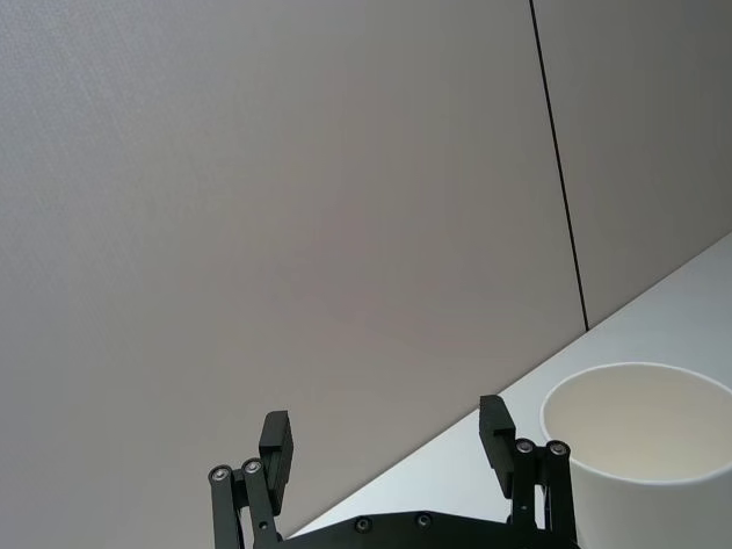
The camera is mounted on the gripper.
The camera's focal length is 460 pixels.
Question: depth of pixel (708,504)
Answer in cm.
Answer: 19.7 centimeters

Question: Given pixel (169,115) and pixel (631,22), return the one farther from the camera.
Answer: pixel (631,22)

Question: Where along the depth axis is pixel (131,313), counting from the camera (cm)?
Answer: 28.7 centimeters

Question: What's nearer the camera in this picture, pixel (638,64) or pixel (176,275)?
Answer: pixel (176,275)

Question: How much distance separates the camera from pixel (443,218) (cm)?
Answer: 39.4 centimeters

